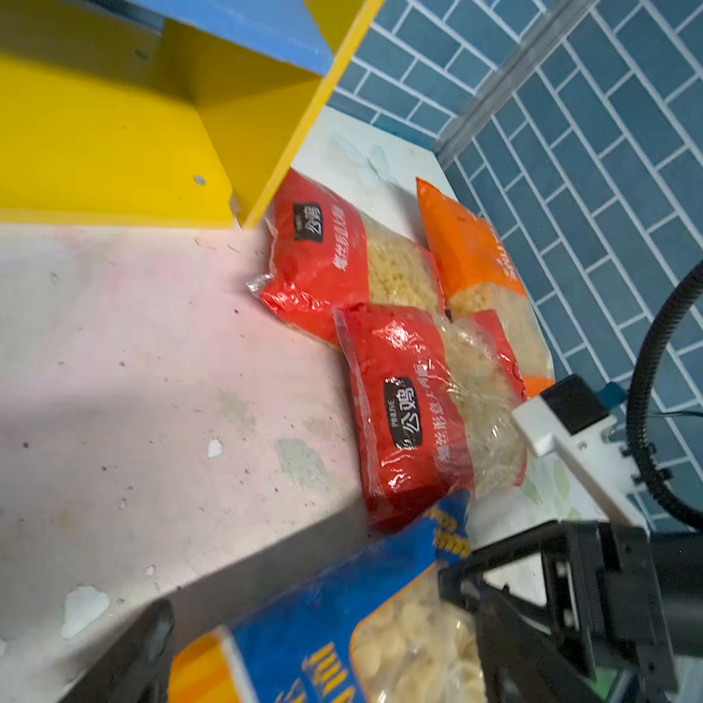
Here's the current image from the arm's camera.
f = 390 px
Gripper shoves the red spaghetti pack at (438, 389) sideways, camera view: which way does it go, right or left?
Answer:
Right
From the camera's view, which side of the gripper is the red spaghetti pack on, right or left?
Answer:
Right
